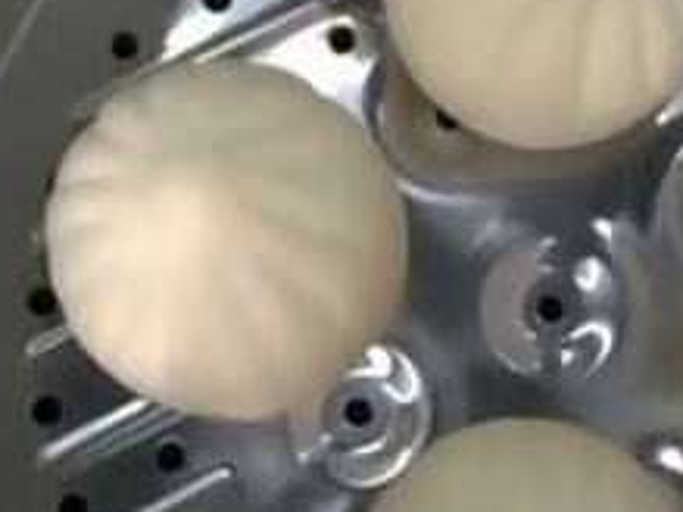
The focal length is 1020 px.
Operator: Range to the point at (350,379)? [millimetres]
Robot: Somewhere near 239 millimetres.
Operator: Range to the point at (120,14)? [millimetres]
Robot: Somewhere near 258 millimetres.
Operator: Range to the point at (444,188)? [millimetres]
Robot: Somewhere near 246 millimetres.
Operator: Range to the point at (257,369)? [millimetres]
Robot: Somewhere near 206 millimetres.
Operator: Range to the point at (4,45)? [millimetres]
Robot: Somewhere near 249 millimetres.
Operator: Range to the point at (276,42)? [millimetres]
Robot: Somewhere near 257 millimetres.
